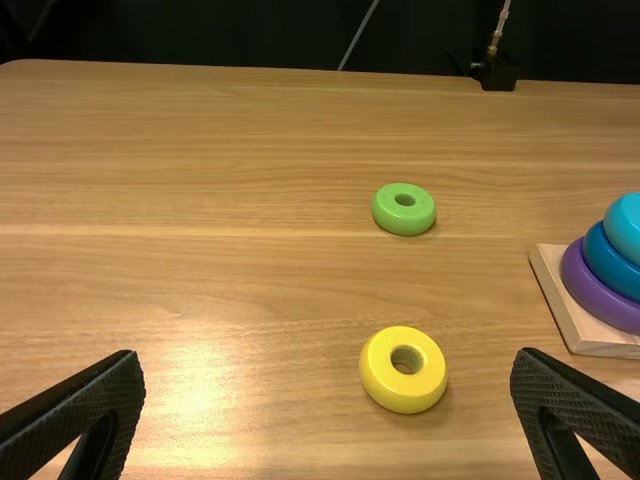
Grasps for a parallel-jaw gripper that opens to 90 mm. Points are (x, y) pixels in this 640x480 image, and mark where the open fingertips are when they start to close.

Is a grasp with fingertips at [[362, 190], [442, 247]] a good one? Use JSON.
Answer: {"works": true}

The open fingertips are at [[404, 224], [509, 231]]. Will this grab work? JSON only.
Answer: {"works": false, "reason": "finger_hits_object"}

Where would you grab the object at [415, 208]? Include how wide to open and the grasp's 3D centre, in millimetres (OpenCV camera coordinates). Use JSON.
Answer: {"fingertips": [[359, 205], [446, 225]], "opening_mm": 74, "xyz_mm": [66, -19, 327]}

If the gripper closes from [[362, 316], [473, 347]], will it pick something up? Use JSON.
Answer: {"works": false, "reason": "slips"}

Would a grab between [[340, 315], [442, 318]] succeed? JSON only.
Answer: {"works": false, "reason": "misses"}

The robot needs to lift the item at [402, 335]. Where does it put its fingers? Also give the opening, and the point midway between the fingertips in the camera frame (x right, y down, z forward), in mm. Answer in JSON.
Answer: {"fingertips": [[343, 350], [459, 404]], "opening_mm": 70, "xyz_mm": [43, 78, 221]}

